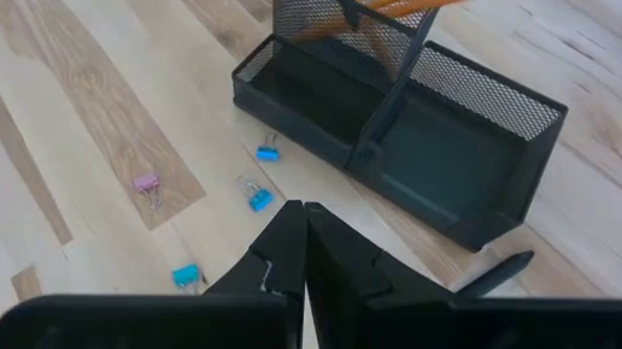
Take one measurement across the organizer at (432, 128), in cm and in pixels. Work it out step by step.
Real size ≈ 21.3 cm
Edges: (274, 1), (543, 168)
Size in pixels = √((543 − 274)² + (168 − 1)²) = 317 px
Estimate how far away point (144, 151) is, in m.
0.295
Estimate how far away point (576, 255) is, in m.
0.259
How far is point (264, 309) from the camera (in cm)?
3.4
